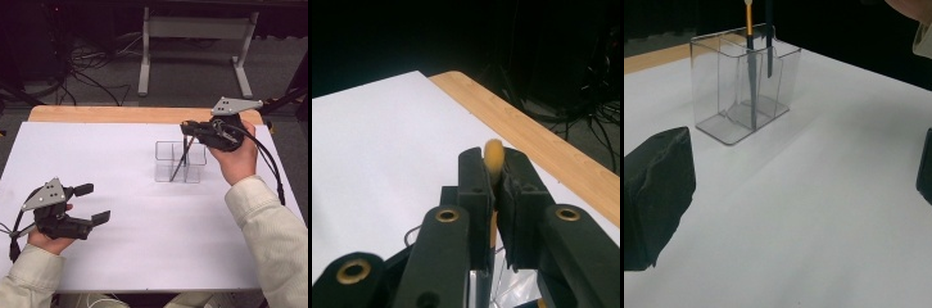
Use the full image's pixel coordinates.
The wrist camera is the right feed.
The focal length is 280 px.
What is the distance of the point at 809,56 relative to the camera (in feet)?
1.898

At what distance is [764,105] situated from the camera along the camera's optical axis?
332 millimetres

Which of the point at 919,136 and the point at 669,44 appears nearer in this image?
the point at 919,136

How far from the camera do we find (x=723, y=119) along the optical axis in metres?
0.303

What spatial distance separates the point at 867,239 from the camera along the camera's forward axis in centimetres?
23.8

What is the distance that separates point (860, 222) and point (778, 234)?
0.077 metres

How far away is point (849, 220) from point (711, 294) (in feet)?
0.432

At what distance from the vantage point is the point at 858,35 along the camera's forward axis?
0.824 meters

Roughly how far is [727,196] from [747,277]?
79 mm

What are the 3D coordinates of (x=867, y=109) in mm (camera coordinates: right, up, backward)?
(138, 68, -425)

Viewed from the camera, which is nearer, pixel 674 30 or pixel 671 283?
pixel 671 283

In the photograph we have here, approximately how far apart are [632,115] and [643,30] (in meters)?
2.364

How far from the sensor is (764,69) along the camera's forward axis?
29.5 centimetres

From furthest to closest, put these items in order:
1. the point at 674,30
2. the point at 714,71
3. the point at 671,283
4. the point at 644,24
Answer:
1. the point at 674,30
2. the point at 644,24
3. the point at 714,71
4. the point at 671,283

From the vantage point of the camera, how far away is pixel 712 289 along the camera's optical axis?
191 mm

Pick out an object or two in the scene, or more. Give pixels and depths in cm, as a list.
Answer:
- holder (742, 84): 27.7 cm

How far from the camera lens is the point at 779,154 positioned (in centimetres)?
31.5

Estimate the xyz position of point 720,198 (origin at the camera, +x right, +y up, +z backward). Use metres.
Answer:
(-0.051, -0.040, -0.254)
